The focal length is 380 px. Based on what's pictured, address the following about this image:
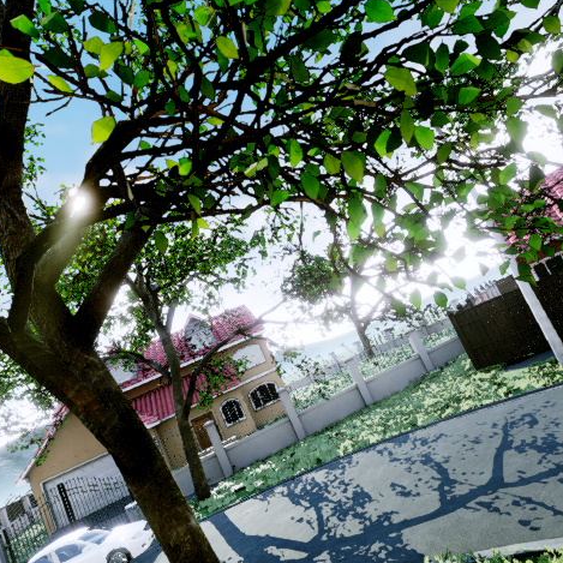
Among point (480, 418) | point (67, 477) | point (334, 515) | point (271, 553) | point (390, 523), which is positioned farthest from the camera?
point (67, 477)

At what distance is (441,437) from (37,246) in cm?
1078

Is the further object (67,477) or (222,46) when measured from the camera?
(67,477)

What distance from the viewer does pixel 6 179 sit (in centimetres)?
420

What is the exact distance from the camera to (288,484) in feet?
39.4

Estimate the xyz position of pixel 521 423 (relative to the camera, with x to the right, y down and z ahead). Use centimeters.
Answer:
(575, 344, 903)

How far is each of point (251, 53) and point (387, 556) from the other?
725 cm

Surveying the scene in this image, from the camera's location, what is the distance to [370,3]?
1.53 metres

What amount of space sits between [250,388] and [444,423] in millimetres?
18012

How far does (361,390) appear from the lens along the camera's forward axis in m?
18.4

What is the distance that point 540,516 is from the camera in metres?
5.47

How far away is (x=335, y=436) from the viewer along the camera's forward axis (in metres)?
15.1

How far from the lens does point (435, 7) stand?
2112 millimetres

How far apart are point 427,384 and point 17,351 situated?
56.0 feet

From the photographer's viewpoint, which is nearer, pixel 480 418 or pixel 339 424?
pixel 480 418

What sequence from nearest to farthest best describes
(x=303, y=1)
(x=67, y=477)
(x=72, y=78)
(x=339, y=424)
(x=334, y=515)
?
(x=72, y=78), (x=303, y=1), (x=334, y=515), (x=339, y=424), (x=67, y=477)

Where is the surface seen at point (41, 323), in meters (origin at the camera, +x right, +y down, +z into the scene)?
(-2.47, 0.45, 3.89)

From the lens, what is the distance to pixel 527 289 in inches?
452

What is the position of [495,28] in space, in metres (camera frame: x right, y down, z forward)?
(0.93, -1.10, 1.80)

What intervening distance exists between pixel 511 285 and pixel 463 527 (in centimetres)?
3370

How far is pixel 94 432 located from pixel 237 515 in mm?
9423

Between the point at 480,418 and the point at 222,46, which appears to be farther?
the point at 480,418

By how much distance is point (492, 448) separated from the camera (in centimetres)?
833
